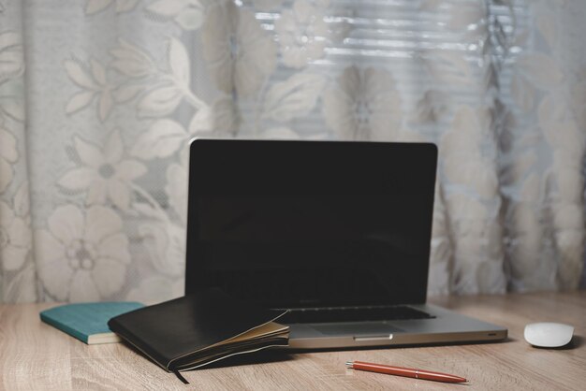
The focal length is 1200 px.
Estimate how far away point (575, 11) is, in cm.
190.6
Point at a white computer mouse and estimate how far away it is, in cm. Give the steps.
Location: (549, 334)
Edge pixels: (524, 334), (573, 333)
Size in the image = sqrt((573 - 524)**2 + (334 - 333)**2) = 49 px
True size ~ 6.0 cm
Distance = focal length * true size / size in the image = 1200 * 6.0 / 49 = 146.9 cm
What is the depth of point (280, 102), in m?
1.767
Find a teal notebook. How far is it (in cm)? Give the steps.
Location: (88, 319)
Edge pixels: (43, 321), (143, 306)
Size in the image = sqrt((143 - 43)**2 + (321 - 306)**2) = 101 px
True size ~ 13.1 cm
Distance = focal length * true size / size in the image = 1200 * 13.1 / 101 = 155.6 cm
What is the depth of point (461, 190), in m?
1.863
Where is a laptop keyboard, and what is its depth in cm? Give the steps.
Location: (352, 315)
Edge pixels: (277, 321), (432, 315)
Size in the image = sqrt((432 - 277)**2 + (321 - 315)**2) = 155 px
True size ~ 20.7 cm
Distance = focal length * true size / size in the image = 1200 * 20.7 / 155 = 160.3 cm
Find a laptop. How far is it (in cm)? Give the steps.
Location: (323, 239)
Edge pixels: (191, 178), (505, 329)
Size in the image = sqrt((505 - 191)**2 + (329 - 178)**2) = 348 px
True size ~ 47.0 cm
Distance = focal length * true size / size in the image = 1200 * 47.0 / 348 = 162.1 cm
